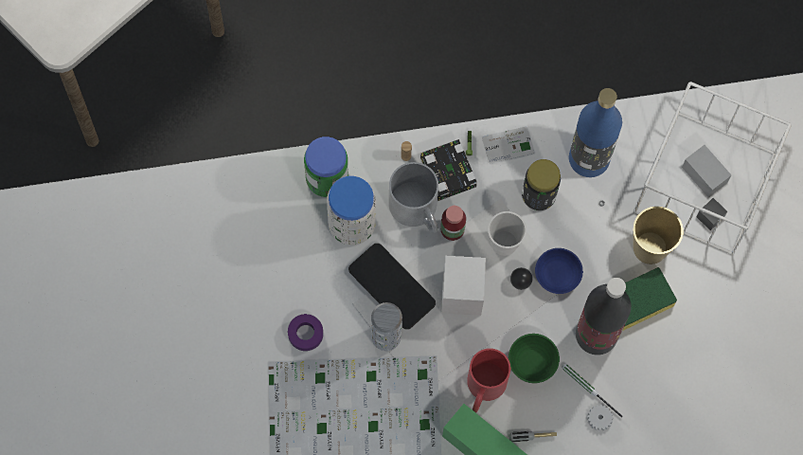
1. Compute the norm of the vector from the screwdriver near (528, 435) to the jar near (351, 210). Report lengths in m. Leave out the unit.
0.50
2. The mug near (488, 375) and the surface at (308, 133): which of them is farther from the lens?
surface at (308, 133)
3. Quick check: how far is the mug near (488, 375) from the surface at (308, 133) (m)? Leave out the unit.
1.11
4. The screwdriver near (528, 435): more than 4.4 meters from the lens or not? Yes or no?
No
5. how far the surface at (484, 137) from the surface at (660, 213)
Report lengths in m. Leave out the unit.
0.36
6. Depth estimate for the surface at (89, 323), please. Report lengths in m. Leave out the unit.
3.51
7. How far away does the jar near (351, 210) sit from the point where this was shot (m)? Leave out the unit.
3.43
